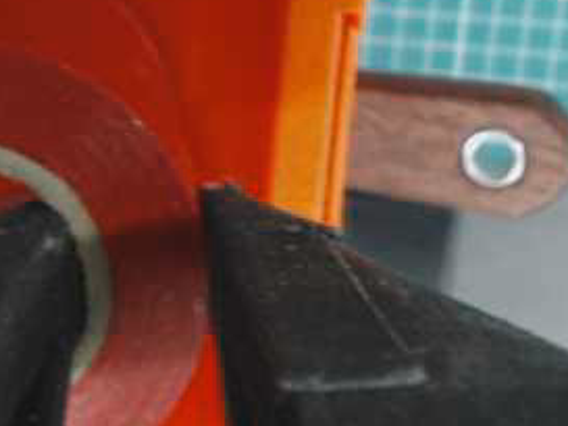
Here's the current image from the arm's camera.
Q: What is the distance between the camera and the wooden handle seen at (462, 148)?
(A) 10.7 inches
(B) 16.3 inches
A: A
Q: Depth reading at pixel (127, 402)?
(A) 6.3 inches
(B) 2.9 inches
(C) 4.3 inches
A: A
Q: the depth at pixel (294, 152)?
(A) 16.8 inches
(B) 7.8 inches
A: B
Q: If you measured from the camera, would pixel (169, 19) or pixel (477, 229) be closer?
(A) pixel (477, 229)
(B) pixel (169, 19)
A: B
